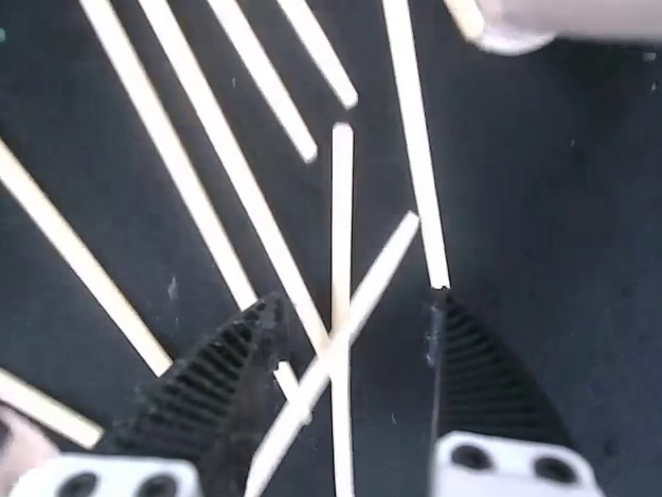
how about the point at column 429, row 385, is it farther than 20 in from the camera no
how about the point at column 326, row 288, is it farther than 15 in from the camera no
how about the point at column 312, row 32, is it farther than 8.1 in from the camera no
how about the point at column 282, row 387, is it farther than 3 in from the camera yes
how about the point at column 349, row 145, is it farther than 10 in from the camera no
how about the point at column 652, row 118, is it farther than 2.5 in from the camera yes
